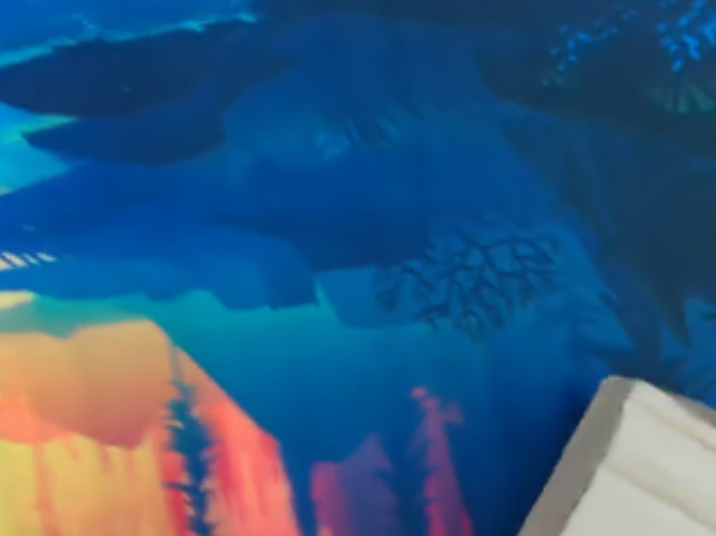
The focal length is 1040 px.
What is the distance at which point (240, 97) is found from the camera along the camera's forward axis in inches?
17.03

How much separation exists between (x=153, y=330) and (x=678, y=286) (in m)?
0.22

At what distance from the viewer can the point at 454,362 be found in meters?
0.43

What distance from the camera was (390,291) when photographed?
43.0 centimetres

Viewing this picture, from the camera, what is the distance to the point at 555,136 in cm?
43.4

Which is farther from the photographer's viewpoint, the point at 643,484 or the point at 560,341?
the point at 560,341

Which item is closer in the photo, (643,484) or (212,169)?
(643,484)

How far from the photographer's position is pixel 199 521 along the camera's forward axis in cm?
42.5

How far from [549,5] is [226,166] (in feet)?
0.49

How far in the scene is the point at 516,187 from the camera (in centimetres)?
43.3

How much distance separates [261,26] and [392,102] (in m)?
0.06

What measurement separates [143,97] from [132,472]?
15.0 cm

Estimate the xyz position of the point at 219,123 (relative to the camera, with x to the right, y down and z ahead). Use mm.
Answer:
(-55, -58, 432)

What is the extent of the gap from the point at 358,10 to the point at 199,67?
0.224ft

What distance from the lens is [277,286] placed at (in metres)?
0.43

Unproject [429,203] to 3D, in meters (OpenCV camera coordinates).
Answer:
(0.030, -0.027, 0.432)

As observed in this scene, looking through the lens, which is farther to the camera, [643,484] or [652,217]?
[652,217]

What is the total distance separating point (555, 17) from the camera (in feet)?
1.43

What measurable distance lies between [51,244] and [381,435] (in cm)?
15.2

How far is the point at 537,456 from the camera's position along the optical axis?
0.43 metres

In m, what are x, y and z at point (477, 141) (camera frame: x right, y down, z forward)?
(0.050, -0.053, 0.433)
